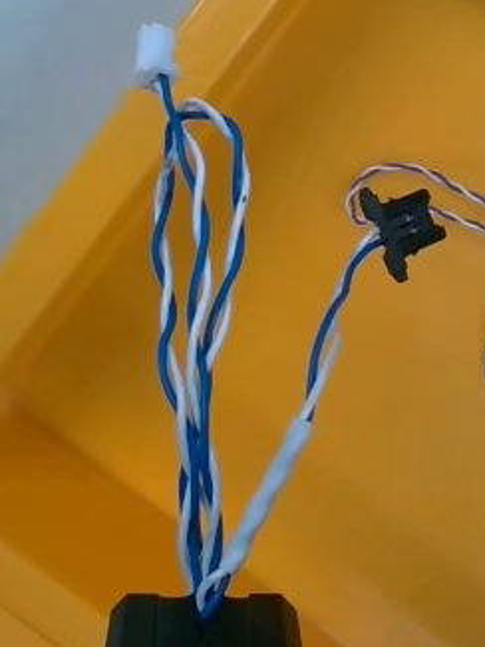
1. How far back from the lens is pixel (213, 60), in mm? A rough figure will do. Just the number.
185
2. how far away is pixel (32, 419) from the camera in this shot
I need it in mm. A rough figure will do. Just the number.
273
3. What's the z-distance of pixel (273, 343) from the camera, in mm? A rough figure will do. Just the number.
268
